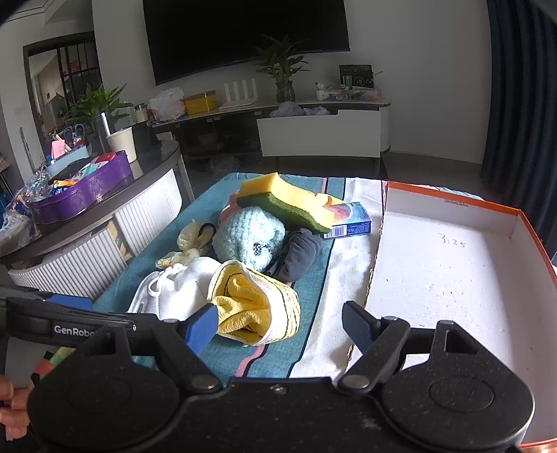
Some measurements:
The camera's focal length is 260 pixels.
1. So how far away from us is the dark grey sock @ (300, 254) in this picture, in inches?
about 11.9 in
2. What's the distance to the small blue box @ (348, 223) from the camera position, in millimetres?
about 337 mm
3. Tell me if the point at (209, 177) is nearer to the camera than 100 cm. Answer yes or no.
no
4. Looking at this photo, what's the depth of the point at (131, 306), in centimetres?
about 27.2 cm
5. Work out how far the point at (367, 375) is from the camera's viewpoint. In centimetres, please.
about 5.8 cm
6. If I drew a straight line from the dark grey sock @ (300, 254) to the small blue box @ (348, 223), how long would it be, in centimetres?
about 8.5 cm
